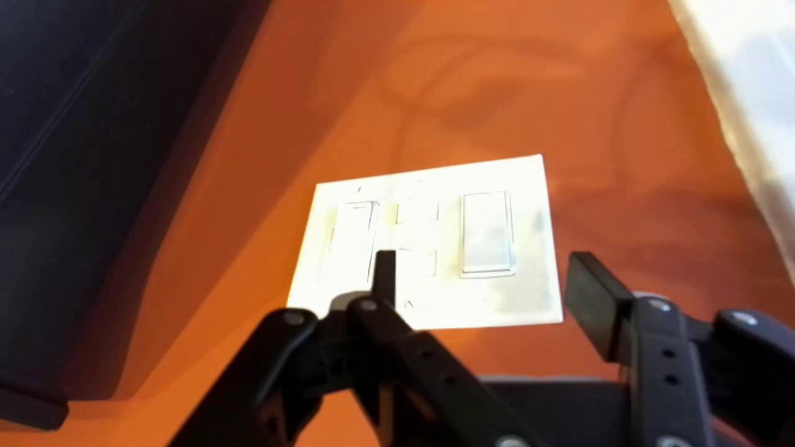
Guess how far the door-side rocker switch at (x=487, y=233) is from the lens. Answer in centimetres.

I'd estimate 27.9 centimetres.

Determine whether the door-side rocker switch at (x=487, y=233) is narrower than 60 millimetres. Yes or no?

yes

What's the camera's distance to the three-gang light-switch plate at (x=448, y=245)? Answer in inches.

That's 11.1 inches.

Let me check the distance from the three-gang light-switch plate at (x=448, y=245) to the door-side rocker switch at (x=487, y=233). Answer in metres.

About 0.025 metres apart.

